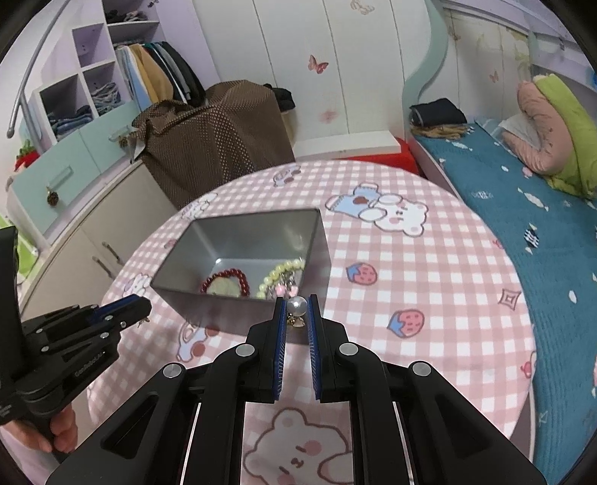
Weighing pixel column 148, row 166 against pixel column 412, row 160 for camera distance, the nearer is pixel column 148, row 166.
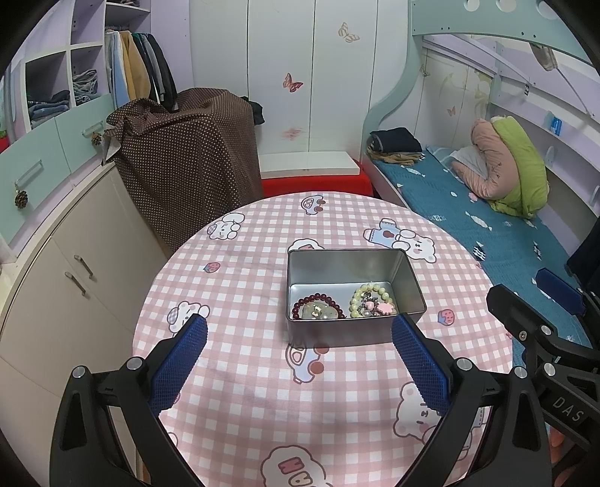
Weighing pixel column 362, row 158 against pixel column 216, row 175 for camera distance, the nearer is pixel column 216, row 175.
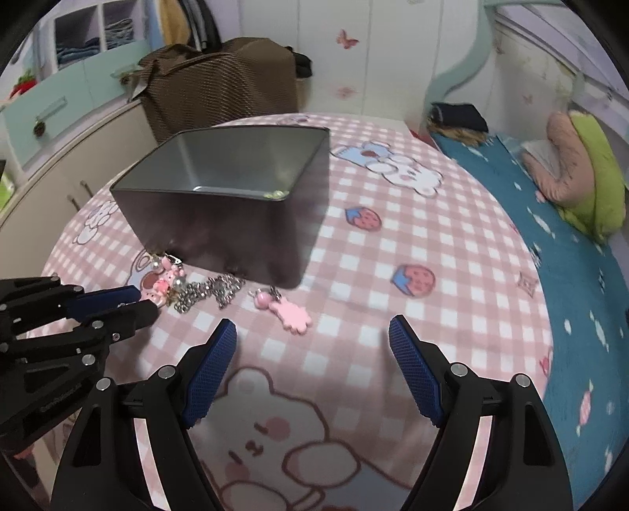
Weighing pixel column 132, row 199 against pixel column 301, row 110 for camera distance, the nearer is pixel column 132, row 199.
